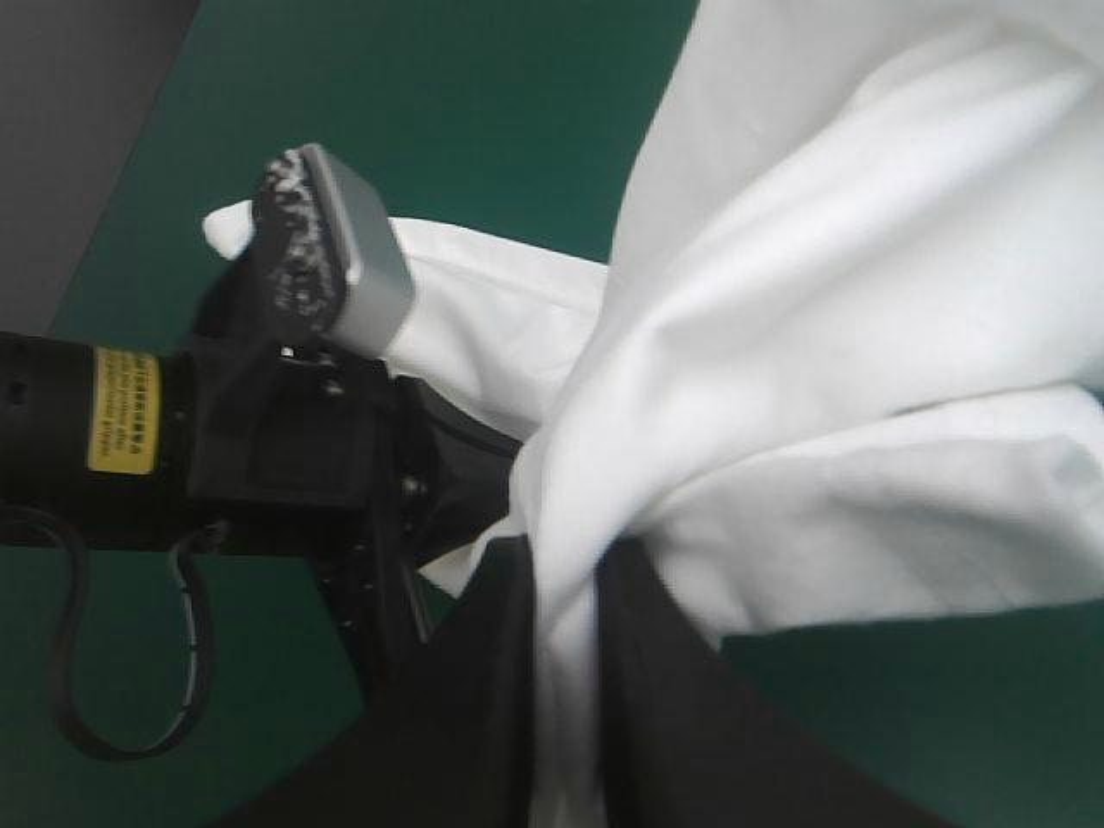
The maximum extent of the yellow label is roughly 0.033 metres.
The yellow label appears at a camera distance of 0.221 metres.
